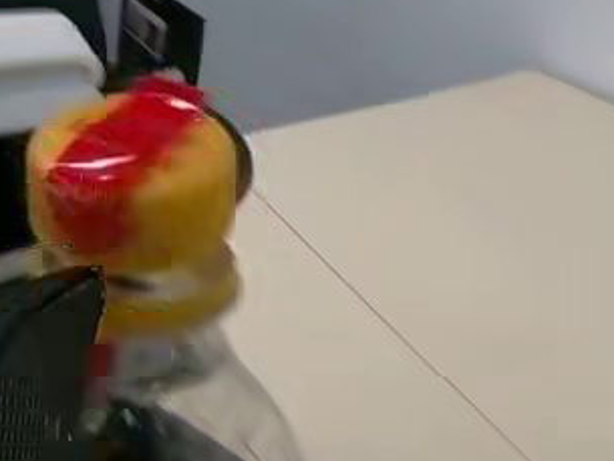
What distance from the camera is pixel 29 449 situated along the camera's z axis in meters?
0.077

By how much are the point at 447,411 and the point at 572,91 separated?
1.666ft

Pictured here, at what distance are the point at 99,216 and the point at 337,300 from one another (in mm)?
410

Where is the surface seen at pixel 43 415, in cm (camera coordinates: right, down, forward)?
(-2.7, 1.9, 8.1)

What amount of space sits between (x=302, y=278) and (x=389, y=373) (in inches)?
4.28

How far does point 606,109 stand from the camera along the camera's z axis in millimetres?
785

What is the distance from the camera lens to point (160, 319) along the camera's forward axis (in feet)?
0.379

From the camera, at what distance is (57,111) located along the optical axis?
0.128m

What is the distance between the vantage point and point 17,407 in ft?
0.243

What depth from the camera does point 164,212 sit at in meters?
0.107

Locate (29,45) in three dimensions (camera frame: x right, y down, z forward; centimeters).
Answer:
(-4.6, -3.1, 13.2)

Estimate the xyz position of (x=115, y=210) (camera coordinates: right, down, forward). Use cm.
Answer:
(-2.5, -0.3, 10.6)

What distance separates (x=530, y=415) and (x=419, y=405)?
2.21 inches

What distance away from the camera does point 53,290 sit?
0.292 feet

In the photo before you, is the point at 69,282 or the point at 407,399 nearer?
the point at 69,282

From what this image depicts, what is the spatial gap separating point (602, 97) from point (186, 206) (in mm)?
783

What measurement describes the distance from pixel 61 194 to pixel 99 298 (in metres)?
0.017

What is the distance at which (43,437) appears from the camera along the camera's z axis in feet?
0.265

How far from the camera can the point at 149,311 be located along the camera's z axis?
0.373 feet
